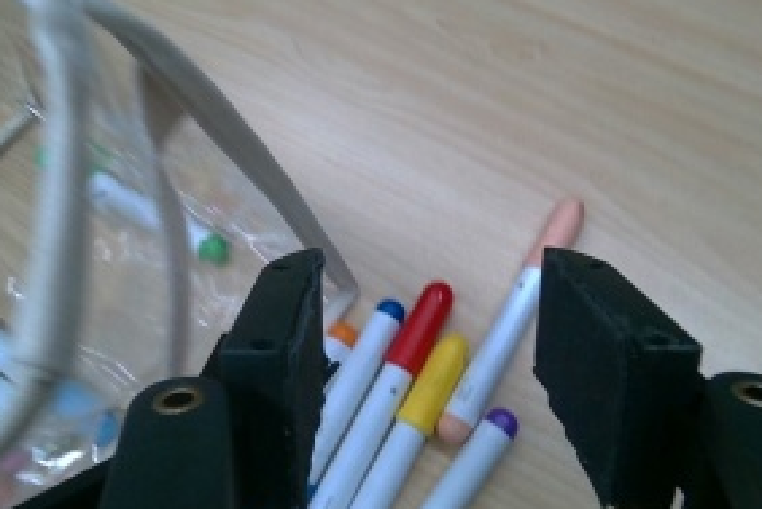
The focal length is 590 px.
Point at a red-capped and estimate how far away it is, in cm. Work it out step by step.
Location: (407, 354)
Opposite edges: (402, 364), (441, 284)
Apparent span = √((441 − 402)² + (364 − 284)²) = 89 px
Physical span ≈ 4.2 cm
Distance = focal length × physical span ÷ apparent span = 590 × 4.2 ÷ 89 = 27.8 cm
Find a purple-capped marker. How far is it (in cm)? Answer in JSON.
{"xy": [448, 502], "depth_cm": 23.9}
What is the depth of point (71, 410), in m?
0.278
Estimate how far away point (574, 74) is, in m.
0.347
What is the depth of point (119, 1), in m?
0.403
